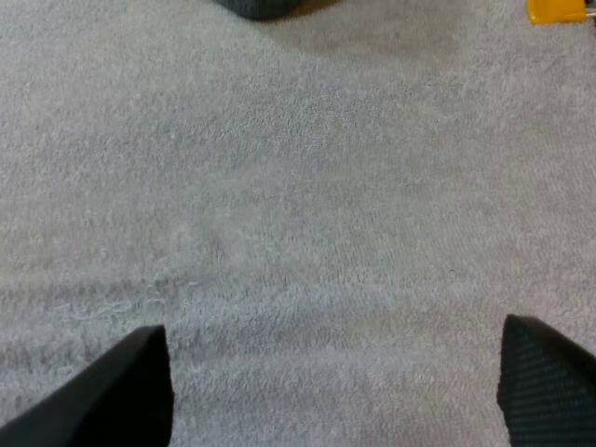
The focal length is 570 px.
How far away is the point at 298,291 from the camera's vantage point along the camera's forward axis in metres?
0.299

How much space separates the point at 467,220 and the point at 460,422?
4.19 inches

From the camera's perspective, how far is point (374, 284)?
294mm

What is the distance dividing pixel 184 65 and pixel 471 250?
246 millimetres

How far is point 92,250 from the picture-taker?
1.112 feet

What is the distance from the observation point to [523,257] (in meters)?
0.287

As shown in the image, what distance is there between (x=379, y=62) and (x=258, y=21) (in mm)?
104

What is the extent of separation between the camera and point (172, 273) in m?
0.320

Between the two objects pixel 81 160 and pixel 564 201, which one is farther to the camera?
pixel 81 160

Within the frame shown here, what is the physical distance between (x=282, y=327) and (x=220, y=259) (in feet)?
0.189

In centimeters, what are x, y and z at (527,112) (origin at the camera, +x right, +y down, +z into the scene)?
(13.0, -7.0, 33.4)

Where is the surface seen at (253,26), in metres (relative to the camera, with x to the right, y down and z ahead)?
(-0.037, -0.151, 0.419)

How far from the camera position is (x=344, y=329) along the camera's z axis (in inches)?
11.16

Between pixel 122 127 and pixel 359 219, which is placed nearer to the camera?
pixel 359 219

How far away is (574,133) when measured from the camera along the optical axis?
1.054ft

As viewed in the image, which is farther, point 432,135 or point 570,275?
point 432,135

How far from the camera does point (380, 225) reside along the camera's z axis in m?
0.312

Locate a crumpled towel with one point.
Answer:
(255, 6)
